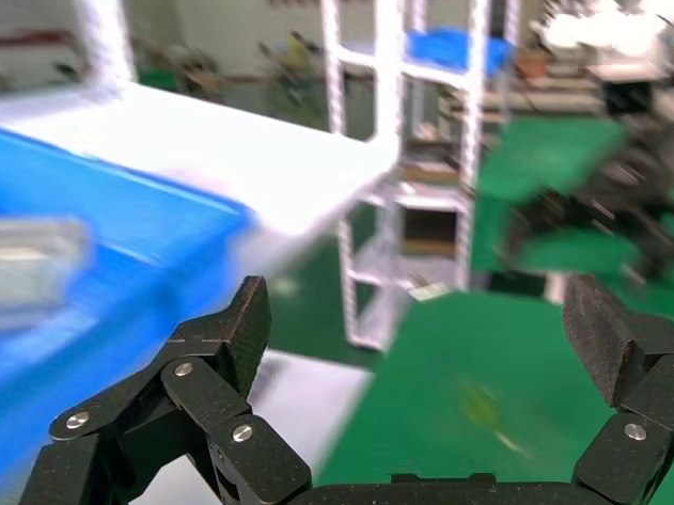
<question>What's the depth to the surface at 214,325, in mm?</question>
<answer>129 mm</answer>
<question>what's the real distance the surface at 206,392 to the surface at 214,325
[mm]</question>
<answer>30 mm</answer>
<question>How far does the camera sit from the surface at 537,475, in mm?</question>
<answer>476 mm</answer>
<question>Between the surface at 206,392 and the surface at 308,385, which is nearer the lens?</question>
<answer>the surface at 206,392</answer>
